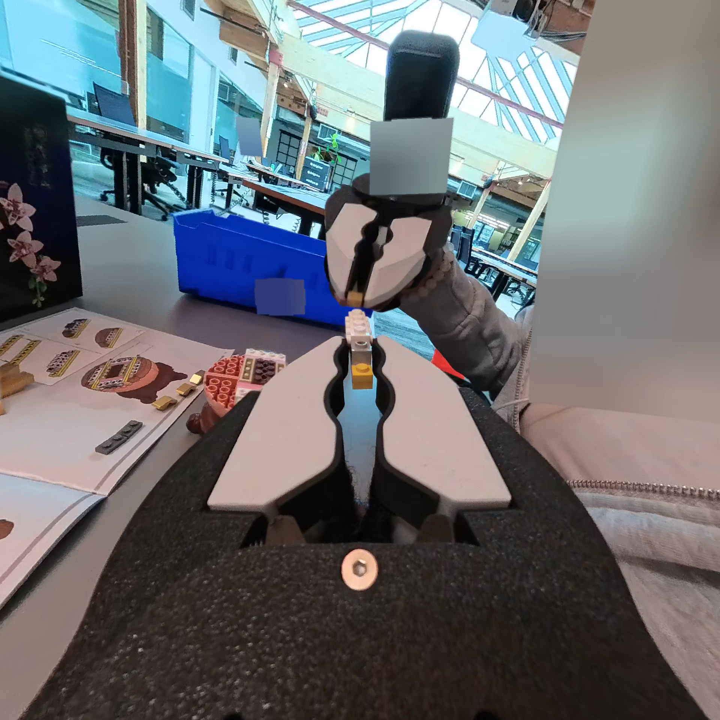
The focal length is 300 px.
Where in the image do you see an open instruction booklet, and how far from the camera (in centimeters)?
(69, 421), 21.3 centimeters

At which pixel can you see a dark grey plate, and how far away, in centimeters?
(119, 442), 20.7 centimeters

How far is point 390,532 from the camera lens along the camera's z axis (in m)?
0.212

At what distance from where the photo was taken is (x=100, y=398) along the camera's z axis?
238 mm

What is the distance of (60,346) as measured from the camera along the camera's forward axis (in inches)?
10.77

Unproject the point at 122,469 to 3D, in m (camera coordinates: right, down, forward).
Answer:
(-0.153, 0.070, 0.194)

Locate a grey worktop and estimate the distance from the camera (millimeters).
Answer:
(129,279), 432 millimeters

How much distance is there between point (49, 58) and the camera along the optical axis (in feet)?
11.153

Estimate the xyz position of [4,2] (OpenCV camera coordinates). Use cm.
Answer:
(-355.6, -357.1, 302.0)

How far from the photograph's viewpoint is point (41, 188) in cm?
27.2

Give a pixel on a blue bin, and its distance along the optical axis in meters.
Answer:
(243, 256), 0.414 meters

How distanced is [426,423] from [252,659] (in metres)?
0.058

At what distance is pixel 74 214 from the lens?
310 millimetres

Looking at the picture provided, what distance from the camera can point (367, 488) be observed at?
0.245 meters

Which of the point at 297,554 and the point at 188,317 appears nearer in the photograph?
the point at 297,554

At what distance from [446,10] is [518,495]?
6.436 metres

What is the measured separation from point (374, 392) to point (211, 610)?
334mm

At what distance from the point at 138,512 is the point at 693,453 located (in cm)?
25.5

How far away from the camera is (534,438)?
0.836 feet

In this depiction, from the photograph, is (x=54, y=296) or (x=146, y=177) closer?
(x=54, y=296)

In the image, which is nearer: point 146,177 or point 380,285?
point 380,285
